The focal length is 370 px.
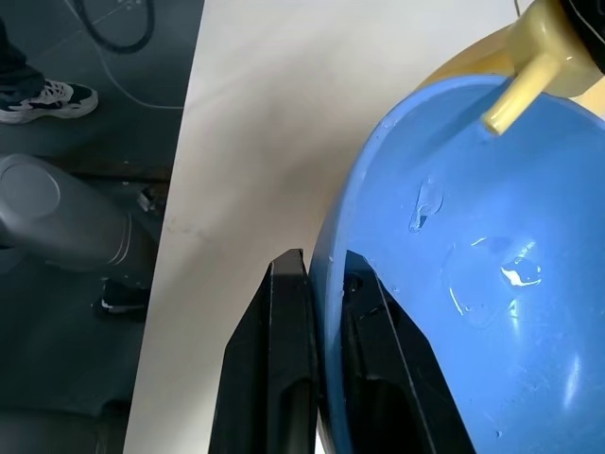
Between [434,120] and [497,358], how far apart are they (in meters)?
0.095

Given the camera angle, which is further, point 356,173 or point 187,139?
point 187,139

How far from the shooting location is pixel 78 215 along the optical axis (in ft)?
1.288

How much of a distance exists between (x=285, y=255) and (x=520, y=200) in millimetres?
102

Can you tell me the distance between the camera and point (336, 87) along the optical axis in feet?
1.138

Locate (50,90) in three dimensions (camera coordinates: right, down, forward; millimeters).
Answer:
(-716, -395, 1068)

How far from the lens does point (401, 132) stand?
0.091m

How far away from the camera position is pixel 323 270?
7.2 centimetres

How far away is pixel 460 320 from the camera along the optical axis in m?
0.135

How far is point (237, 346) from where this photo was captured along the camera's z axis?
6.3cm

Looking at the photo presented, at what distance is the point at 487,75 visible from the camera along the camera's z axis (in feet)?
0.304

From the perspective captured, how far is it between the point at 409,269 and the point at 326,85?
0.857 feet

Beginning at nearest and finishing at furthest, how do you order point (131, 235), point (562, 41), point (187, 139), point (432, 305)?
point (562, 41)
point (432, 305)
point (187, 139)
point (131, 235)

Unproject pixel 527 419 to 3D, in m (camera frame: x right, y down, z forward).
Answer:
(0.083, 0.069, 0.132)

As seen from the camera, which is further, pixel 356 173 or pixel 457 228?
pixel 457 228

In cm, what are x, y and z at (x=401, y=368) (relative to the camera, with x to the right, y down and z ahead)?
(1.7, 2.3, 6.0)

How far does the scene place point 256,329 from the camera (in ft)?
0.216

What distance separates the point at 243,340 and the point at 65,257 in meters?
0.417

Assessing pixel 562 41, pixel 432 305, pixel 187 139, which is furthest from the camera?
pixel 187 139

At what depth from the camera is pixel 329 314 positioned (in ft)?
0.221

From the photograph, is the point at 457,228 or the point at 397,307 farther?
the point at 457,228

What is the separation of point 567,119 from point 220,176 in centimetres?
23.8

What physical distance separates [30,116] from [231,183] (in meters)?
1.096
